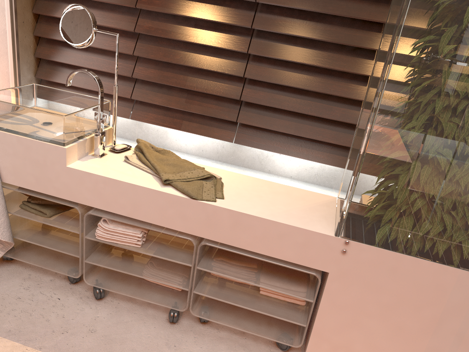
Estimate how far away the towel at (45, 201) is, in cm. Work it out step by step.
Endpoints: (28, 195), (60, 204)
True size ≈ 15.7 cm
Apparent size = √((60 - 28)² + (204 - 195)²) = 33 px
Focal length ≈ 410 px
Depth = focal length × true size / apparent size = 410 × 15.7 / 33 = 195.1 cm
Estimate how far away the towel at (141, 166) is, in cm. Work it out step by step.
Endpoints: (124, 155), (220, 179)
True size ≈ 42.3 cm
Apparent size = √((220 - 124)² + (179 - 155)²) = 99 px
Depth = focal length × true size / apparent size = 410 × 42.3 / 99 = 175.2 cm
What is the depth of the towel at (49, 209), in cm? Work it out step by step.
Endpoints: (20, 205), (70, 209)
True size ≈ 23.2 cm
Apparent size = √((70 - 20)² + (209 - 205)²) = 50 px
Depth = focal length × true size / apparent size = 410 × 23.2 / 50 = 190.2 cm
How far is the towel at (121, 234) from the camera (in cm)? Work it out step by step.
Endpoints: (97, 227), (145, 240)
True size ≈ 21.8 cm
Apparent size = √((145 - 97)² + (240 - 227)²) = 50 px
Depth = focal length × true size / apparent size = 410 × 21.8 / 50 = 178.8 cm
